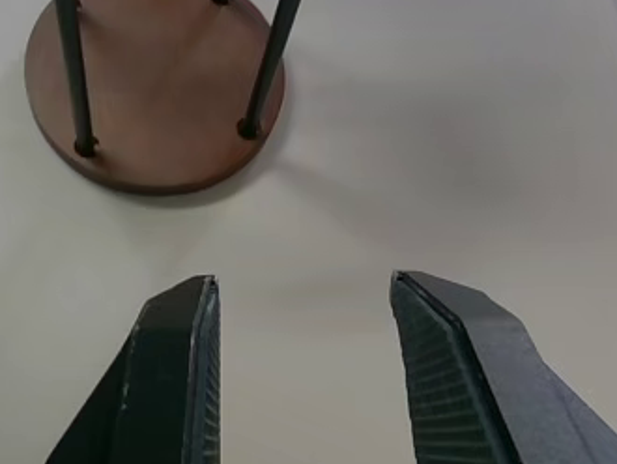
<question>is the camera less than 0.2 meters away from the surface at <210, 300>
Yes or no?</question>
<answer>yes</answer>
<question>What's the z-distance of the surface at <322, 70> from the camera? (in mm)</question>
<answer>318 millimeters</answer>
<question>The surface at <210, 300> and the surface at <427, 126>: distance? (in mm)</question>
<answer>247 millimeters</answer>
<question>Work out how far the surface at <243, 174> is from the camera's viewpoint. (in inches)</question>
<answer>11.7 inches</answer>
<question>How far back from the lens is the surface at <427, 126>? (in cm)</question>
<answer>32.1 centimeters</answer>
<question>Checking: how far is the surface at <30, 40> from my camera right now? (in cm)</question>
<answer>28.7 centimeters</answer>
